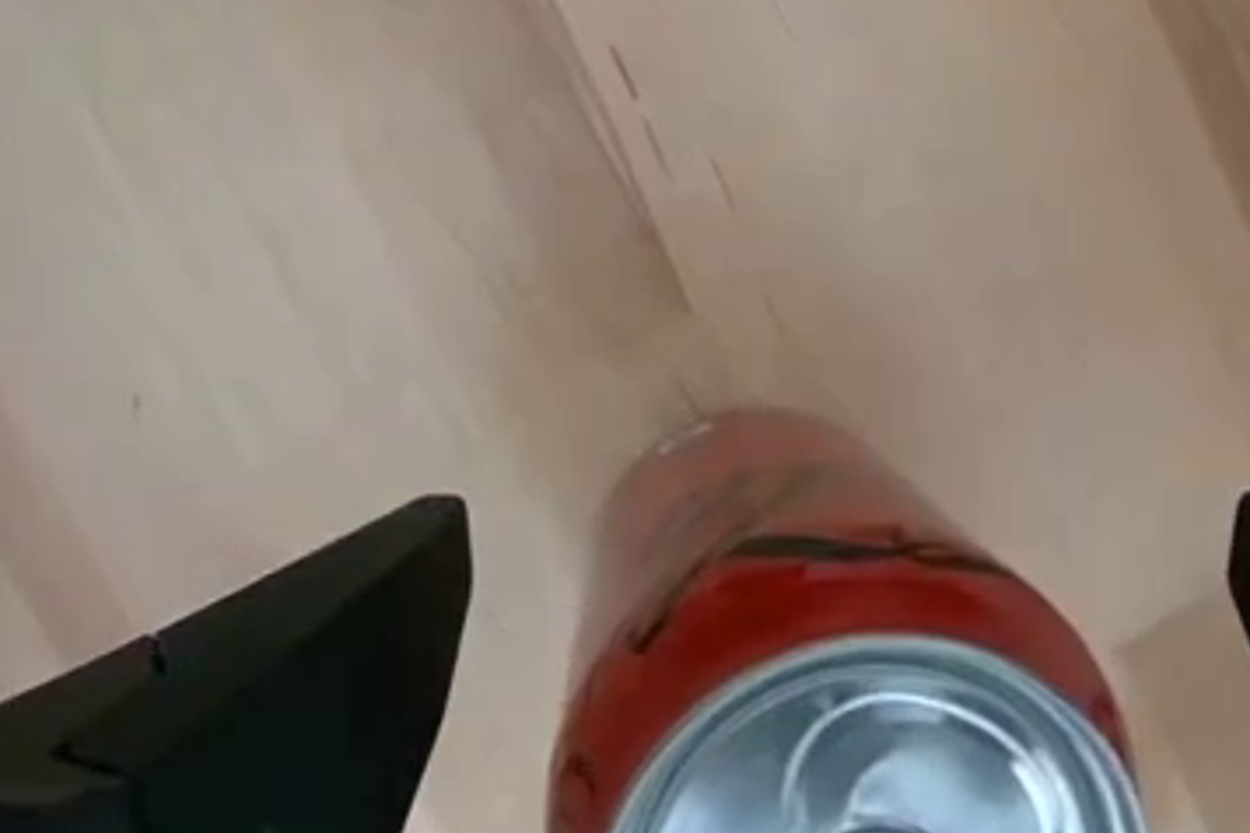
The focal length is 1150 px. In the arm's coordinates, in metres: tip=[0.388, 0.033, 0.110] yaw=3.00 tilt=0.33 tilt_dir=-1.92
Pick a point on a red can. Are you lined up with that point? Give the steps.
Red can: pixel (821, 750)
Spot straight below the gripper: (848, 503)
Gap right in the picture ≈ -0.005 m
Gap up in the picture ≈ -0.020 m
Picture right, in the arm's axes = (cos(yaw), sin(yaw)) = (cos(3.00), sin(3.00)) = (-0.990, 0.141)
Picture up, in the arm's axes = (-sin(yaw), cos(yaw)) = (-0.141, -0.990)
Move = gap right × picture right + gap up × picture up = -0.005 × (-0.990, 0.141) + (-0.020) × (-0.141, -0.990) = (0.008, 0.019) m
Target = tip + move = (0.388, 0.033) + (0.008, 0.019) = (0.396, 0.052) m
Distance to move = √(0.008² + 0.019²) = 0.021 m
Lined up (within 0.02 m)? 0.021 ≥ 0.02, so no
